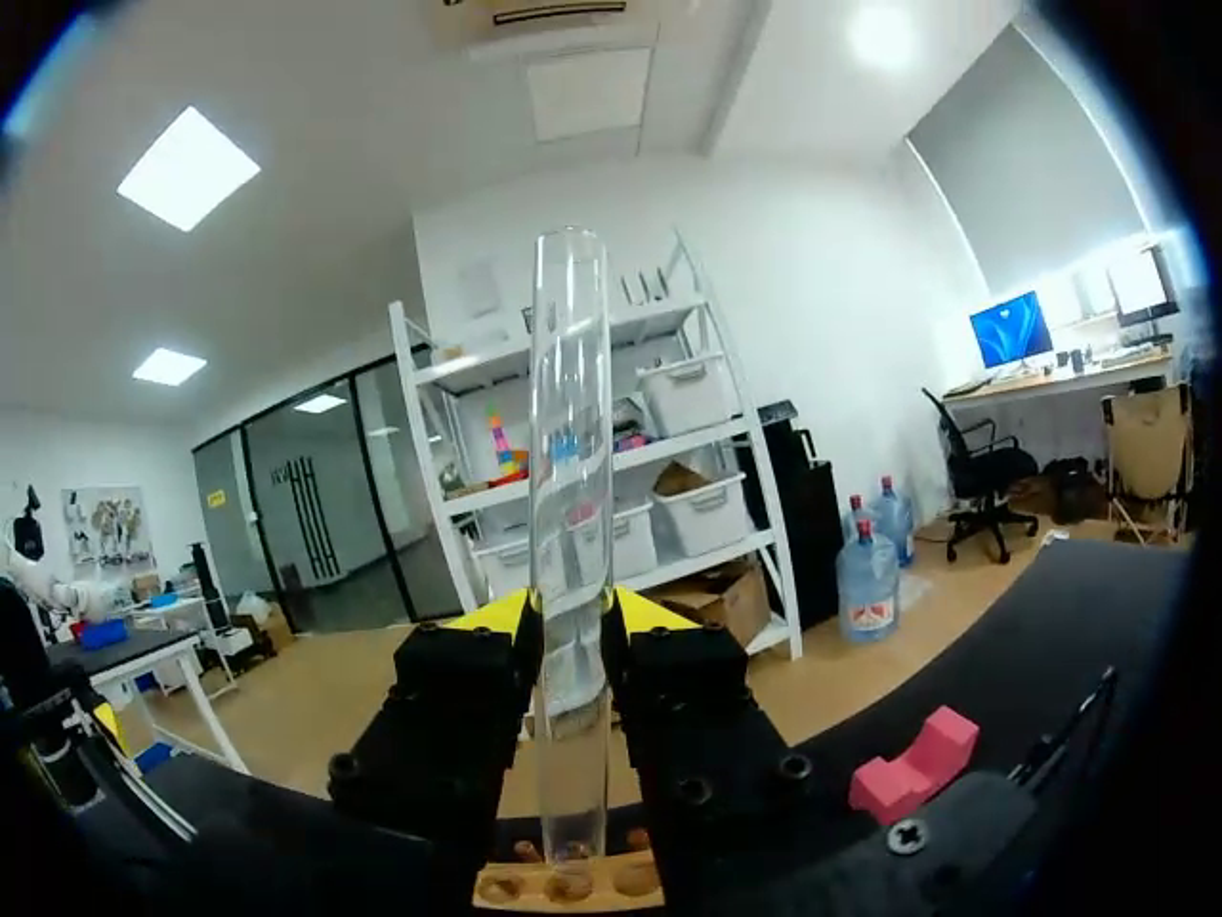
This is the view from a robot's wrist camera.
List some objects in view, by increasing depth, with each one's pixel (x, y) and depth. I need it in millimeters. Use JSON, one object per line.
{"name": "blue water bottle", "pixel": [867, 568], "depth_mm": 1162}
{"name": "white plastic bin", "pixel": [505, 562], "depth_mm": 1290}
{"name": "cardboard box", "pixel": [734, 595], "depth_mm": 1291}
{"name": "white metal shelf", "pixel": [671, 568], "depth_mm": 1293}
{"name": "white plastic bin", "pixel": [707, 518], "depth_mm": 1300}
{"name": "white plastic bin", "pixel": [632, 545], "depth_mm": 1300}
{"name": "white plastic bin", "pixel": [690, 394], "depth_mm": 1308}
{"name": "white metal shelf", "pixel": [514, 491], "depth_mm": 1327}
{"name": "white metal shelf", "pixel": [464, 373], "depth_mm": 1469}
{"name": "blue water bottle", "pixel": [892, 511], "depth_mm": 1525}

